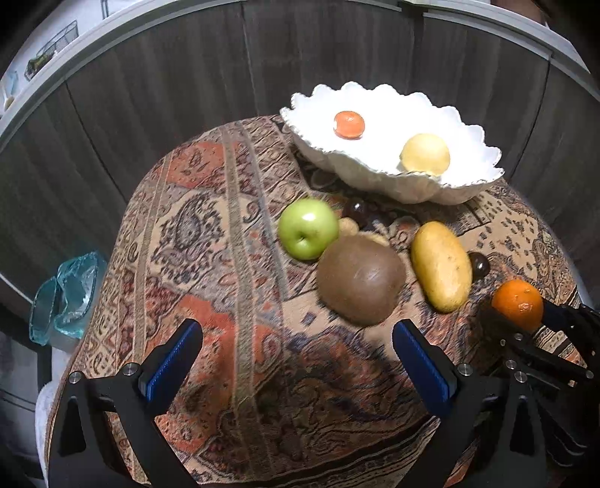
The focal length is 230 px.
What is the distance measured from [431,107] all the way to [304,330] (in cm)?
38.4

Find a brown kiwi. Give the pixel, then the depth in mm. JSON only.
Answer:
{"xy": [360, 277], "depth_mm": 134}

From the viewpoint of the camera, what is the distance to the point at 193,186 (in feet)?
0.859

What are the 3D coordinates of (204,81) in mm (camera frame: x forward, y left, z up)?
(347, 192, 356)

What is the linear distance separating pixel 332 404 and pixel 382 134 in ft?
1.159

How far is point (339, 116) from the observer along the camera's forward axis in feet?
0.911

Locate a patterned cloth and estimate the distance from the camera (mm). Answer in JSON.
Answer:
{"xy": [210, 232], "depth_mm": 215}

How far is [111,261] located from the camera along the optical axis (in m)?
0.216

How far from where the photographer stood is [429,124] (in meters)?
0.285

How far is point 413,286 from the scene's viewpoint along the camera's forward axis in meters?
0.170

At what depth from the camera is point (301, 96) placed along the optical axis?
268 mm

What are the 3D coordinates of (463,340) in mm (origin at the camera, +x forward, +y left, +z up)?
(138, -131, -67)

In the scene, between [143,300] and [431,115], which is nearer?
[143,300]

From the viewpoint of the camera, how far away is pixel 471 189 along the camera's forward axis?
0.508 ft

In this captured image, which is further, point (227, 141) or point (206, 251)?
point (227, 141)

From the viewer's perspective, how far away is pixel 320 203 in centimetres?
17.6

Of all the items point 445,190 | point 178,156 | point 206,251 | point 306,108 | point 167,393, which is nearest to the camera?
point 167,393

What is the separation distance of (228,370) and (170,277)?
0.331 feet

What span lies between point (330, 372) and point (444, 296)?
97mm

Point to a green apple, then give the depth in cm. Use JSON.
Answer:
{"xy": [308, 229], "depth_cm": 16.6}
